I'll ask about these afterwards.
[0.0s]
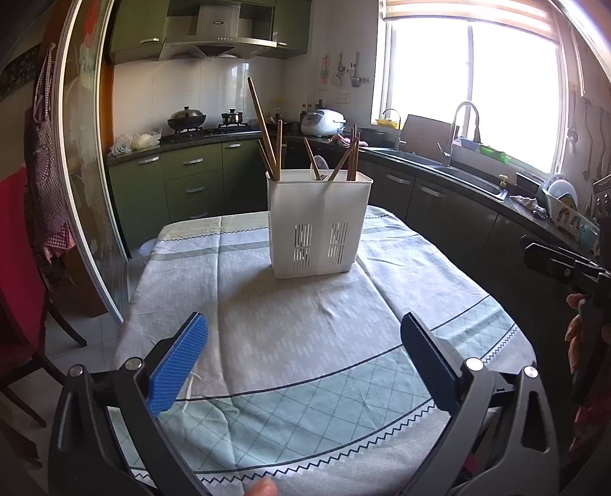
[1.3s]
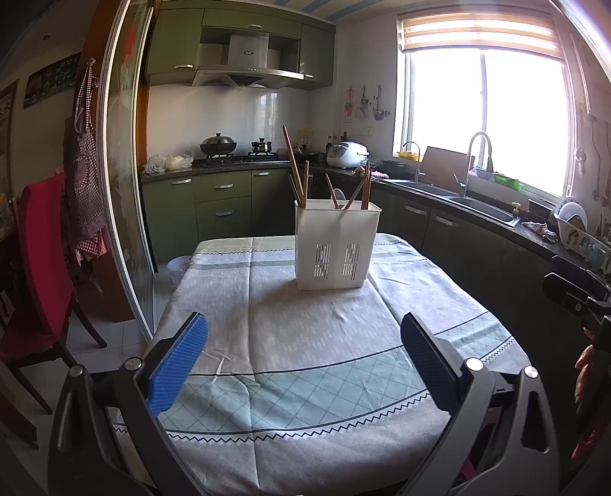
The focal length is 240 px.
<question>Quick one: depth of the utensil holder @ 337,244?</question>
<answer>Around 39.9cm.</answer>
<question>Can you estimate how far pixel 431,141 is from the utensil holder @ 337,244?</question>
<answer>The distance is about 164.7cm.</answer>
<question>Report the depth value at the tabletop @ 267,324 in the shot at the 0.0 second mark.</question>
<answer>The camera is 28.9cm from the tabletop @ 267,324 in the shot at the 0.0 second mark.</answer>
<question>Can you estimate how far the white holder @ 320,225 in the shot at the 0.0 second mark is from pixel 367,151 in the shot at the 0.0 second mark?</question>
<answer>Roughly 97.8cm in a straight line.</answer>
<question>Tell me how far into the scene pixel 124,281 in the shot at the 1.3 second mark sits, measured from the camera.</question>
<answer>Its depth is about 74.3cm.</answer>
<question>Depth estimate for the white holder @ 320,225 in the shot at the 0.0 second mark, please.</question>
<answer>The depth is 32.7cm.</answer>
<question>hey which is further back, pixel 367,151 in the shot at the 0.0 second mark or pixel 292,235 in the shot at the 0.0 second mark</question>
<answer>Pixel 367,151 in the shot at the 0.0 second mark is deeper.</answer>
